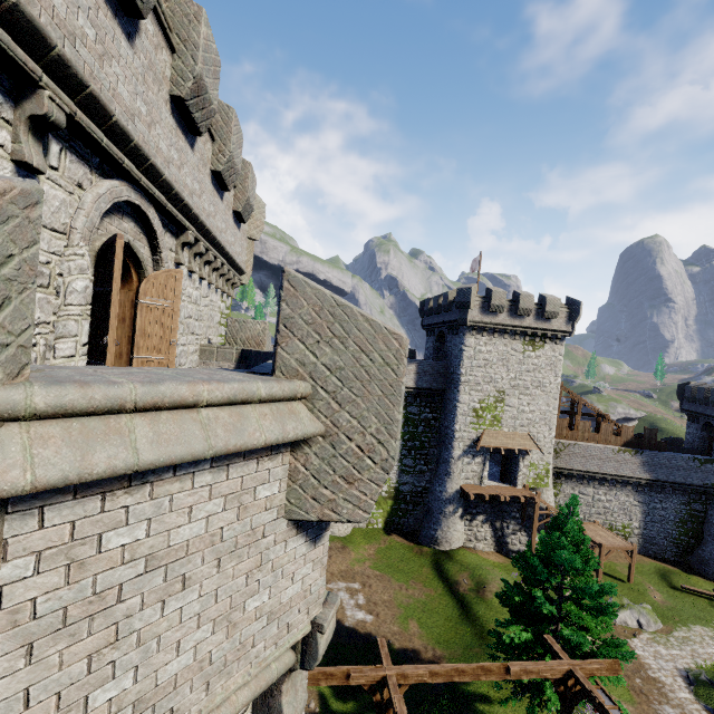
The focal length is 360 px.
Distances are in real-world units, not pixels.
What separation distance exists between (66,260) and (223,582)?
482 cm

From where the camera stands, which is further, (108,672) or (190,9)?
(190,9)

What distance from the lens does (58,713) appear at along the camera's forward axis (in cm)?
200

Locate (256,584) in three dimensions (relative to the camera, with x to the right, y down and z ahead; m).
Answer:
(-0.86, 1.94, 3.05)

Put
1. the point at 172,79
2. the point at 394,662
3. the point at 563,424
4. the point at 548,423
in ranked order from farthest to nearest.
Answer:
1. the point at 563,424
2. the point at 548,423
3. the point at 394,662
4. the point at 172,79

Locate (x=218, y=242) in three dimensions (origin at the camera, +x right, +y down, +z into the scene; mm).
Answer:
(-4404, -3626, 11320)

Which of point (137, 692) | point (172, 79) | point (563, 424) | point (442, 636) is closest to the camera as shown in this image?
point (137, 692)

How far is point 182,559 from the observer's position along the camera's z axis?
2.50m

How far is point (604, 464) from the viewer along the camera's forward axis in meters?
34.2

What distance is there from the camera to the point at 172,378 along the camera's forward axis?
8.01 ft

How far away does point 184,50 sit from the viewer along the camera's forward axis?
691 cm

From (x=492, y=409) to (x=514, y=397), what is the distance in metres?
2.35

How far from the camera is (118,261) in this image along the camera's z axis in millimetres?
5402

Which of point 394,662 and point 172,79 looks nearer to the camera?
point 172,79

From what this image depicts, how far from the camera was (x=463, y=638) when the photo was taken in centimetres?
2189

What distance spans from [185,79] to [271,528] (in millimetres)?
8267

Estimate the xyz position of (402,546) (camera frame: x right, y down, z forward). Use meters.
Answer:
(3.99, 16.69, 31.50)

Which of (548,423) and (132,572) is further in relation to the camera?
(548,423)

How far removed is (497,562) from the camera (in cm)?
3030

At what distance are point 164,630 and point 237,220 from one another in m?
13.8

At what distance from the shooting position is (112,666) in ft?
7.21

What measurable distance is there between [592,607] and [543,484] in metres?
20.4

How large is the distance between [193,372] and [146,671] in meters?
2.06
